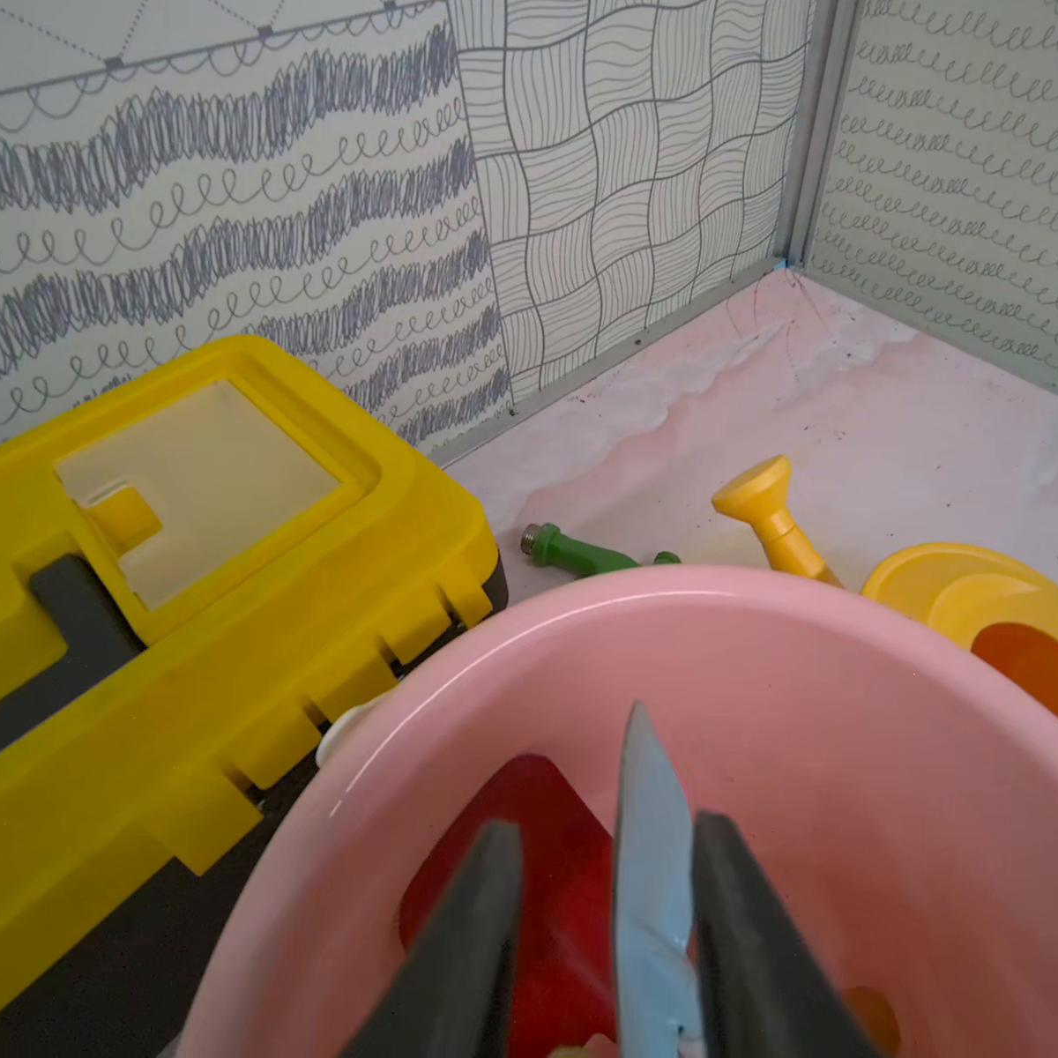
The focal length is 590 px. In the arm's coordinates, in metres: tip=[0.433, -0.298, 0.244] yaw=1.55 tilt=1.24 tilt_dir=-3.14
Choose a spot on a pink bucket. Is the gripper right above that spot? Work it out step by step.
Pink bucket: pixel (978, 875)
Where the gripper would land: (643, 1028)
Error right in the picture ≈ 0.101 m
Error up in the picture ≈ 0.020 m
Picture right, in the arm's axes = (cos(yaw), sin(yaw)) = (cos(1.55), sin(1.55)) = (0.021, 1.000)
Picture up, in the arm's axes = (-sin(yaw), cos(yaw)) = (-1.000, 0.021)
Move = error right × picture right + error up × picture up = 0.101 × (0.021, 1.000) + 0.020 × (-1.000, 0.021) = (-0.018, 0.101) m
Goal = tip + move = (0.433, -0.298) + (-0.018, 0.101) = (0.415, -0.197) m
Distance to move = √((-0.018)² + 0.101²) = 0.103 m
Lined up (within 0.02 m)? 0.103 ≥ 0.02, so no
